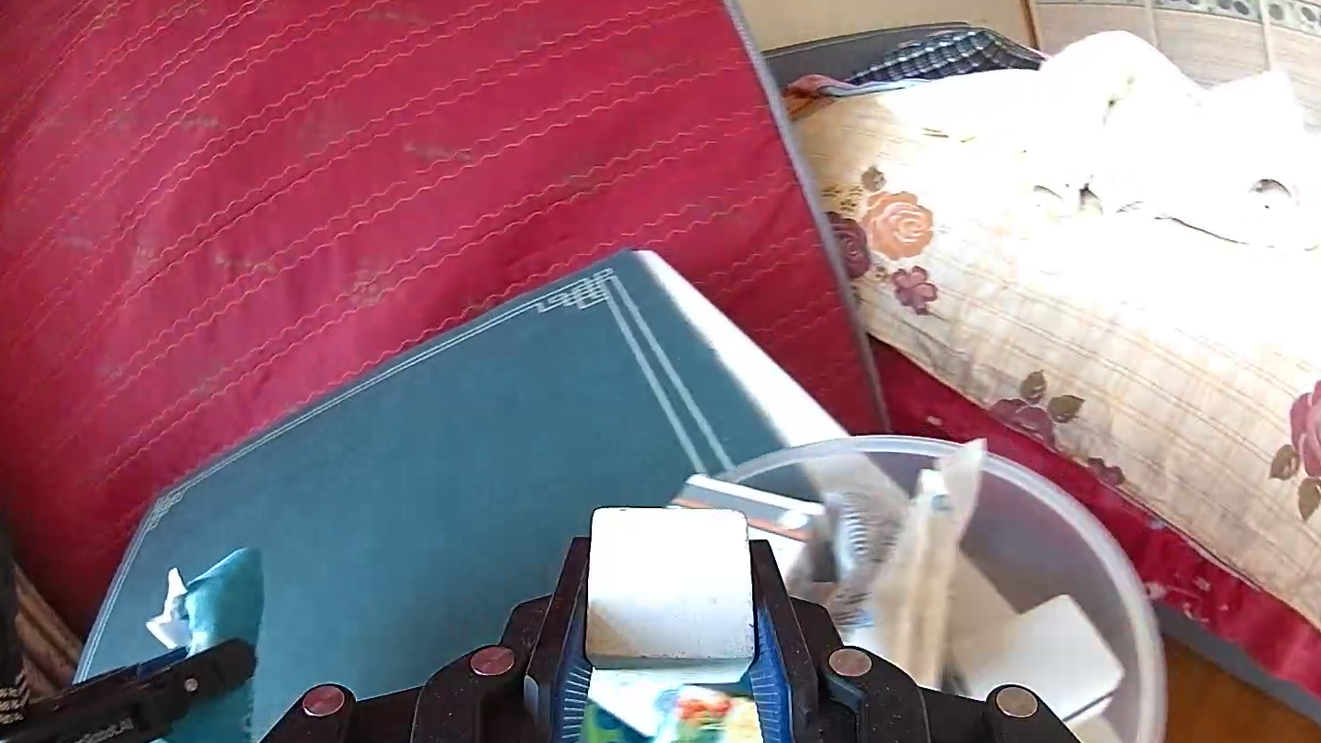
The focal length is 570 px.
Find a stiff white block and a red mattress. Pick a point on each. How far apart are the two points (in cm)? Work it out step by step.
Stiff white block: at (667, 573), depth ≈ 9.9 cm
Red mattress: at (367, 60), depth ≈ 58.5 cm
Gap across the image ≈ 64.7 cm
Depth gap = 58.5 - 9.9 = 48.6 cm
Distance = √(gap across the image² + depth gap²) = √(64.7² + 48.6²) = 80.9 cm
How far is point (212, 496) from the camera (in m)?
0.504
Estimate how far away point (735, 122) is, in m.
0.733
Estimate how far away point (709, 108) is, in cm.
72.0
